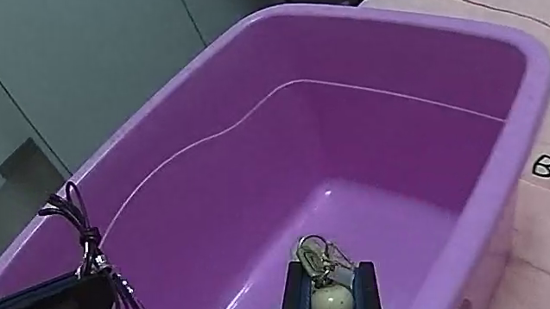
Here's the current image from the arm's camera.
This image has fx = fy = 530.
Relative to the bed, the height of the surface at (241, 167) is 3.3 inches.
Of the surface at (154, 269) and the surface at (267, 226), the surface at (154, 269) is higher.
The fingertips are 10.1 inches off the bed.
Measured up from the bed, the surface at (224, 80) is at 6.1 inches.
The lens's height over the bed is 14.6 inches.
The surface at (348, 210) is 0.0 inches above the bed.
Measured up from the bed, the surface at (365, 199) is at 0.0 inches.
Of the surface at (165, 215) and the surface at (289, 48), the surface at (165, 215) is lower.
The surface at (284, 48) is 5.9 inches above the bed.
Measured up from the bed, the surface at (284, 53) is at 5.7 inches.
